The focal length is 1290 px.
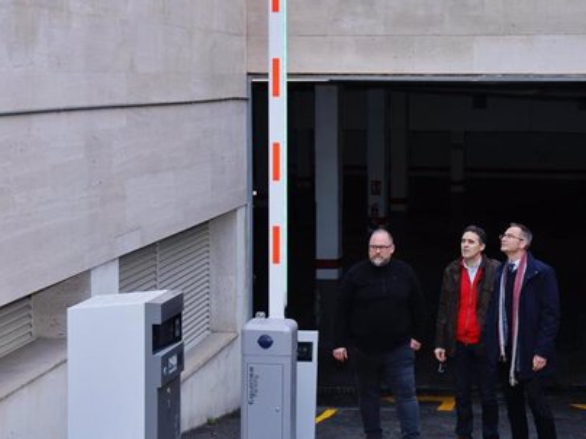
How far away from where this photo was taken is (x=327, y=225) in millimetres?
21949

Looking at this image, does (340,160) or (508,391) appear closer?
(508,391)

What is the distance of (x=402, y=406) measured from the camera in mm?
9992

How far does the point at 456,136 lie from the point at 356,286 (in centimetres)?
3179

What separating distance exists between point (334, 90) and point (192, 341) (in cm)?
804

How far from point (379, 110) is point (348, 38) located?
15.3 metres

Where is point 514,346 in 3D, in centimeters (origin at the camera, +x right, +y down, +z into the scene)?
(158, 91, 920)

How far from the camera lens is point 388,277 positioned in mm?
9625

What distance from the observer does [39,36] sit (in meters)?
8.90

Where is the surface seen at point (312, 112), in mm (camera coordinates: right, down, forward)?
(550, -3018, 36324)

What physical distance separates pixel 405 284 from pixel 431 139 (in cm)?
3364

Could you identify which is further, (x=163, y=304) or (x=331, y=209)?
(x=331, y=209)

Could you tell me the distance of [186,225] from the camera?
12.4 metres

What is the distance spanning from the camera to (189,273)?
13.3 meters

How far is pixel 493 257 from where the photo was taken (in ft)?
98.7

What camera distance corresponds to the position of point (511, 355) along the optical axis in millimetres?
9268

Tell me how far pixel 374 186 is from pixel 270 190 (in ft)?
65.4

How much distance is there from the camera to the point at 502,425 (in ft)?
43.0

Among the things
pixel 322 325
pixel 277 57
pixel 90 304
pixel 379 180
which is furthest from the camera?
pixel 379 180

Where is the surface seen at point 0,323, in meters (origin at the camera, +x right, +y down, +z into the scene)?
(-2.02, 0.72, 9.09)

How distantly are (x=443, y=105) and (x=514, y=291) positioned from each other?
3028 cm

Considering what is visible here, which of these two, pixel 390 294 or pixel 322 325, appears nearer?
pixel 390 294

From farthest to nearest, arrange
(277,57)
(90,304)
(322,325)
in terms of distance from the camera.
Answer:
1. (322,325)
2. (277,57)
3. (90,304)
